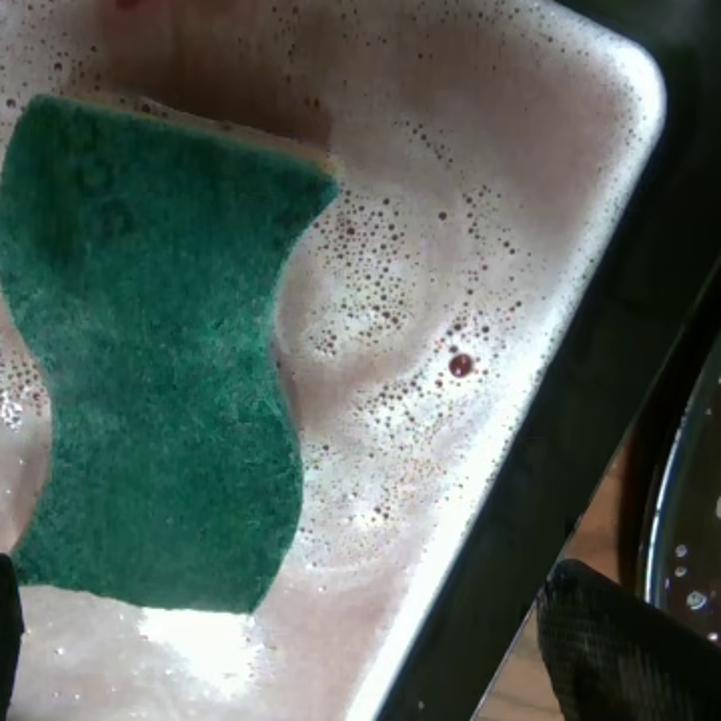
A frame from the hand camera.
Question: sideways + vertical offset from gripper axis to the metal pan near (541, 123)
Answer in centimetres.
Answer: The in-plane displacement from the gripper axis to the metal pan near (541, 123) amounts to 7.0 centimetres to the right and 5.4 centimetres up.

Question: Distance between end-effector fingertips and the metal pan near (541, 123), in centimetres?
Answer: approx 14.2 centimetres

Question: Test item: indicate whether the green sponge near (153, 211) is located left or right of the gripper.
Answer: For the green sponge near (153, 211), it's left.

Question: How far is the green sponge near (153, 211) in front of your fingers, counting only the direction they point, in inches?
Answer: It's 2.6 inches.

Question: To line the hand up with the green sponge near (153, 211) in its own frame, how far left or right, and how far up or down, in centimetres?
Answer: Move 2.6 centimetres to the left and 4.1 centimetres up.

